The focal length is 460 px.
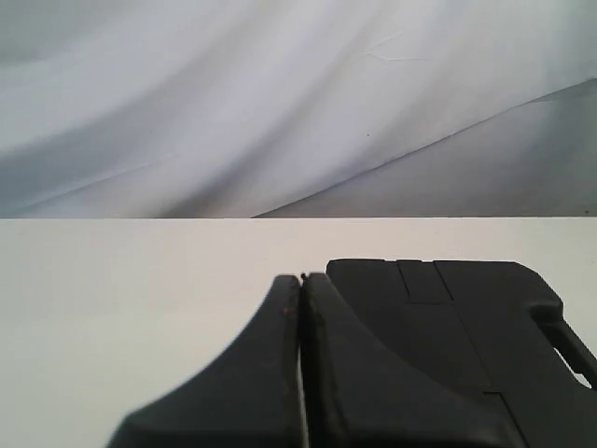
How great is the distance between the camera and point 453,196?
97.1 cm

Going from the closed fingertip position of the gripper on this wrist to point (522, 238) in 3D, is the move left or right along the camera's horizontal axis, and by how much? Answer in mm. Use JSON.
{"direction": "right", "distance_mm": 313}

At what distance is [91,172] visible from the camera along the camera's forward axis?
91.7cm

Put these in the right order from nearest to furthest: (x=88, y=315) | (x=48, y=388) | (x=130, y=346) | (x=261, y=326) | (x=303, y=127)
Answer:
(x=261, y=326) → (x=48, y=388) → (x=130, y=346) → (x=88, y=315) → (x=303, y=127)

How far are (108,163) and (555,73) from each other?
0.85m

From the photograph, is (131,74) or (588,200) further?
(588,200)

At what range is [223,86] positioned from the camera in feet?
2.73

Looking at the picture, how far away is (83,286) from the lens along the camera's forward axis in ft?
1.72

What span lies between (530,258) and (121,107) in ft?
2.35

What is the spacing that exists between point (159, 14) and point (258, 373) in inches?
32.65

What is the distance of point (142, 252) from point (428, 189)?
23.85 inches

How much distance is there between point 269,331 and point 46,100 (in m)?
0.93

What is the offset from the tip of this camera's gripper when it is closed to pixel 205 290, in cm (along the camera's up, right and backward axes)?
(-6.6, -10.3, -39.3)

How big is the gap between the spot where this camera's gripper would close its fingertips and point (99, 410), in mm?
317

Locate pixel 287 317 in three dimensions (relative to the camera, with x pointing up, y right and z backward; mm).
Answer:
(-23, -2, -91)

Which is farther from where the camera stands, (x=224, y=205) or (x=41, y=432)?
(x=224, y=205)

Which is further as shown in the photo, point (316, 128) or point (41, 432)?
point (316, 128)

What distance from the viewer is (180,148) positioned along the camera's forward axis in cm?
88.5

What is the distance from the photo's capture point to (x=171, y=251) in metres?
0.59

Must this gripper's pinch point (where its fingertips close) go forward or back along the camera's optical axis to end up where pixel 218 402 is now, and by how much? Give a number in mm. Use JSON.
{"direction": "back", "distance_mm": 59}

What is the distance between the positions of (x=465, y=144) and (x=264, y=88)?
1.339ft

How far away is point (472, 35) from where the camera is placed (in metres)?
0.81

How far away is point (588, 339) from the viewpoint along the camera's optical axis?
43.6 cm

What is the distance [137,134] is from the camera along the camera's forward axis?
87.4cm

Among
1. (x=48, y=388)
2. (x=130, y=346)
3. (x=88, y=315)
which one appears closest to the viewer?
(x=48, y=388)

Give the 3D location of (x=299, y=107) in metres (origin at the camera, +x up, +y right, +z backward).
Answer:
(0.178, 0.006, -0.856)

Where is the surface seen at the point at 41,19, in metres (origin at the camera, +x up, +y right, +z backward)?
(0.321, -0.445, -0.809)
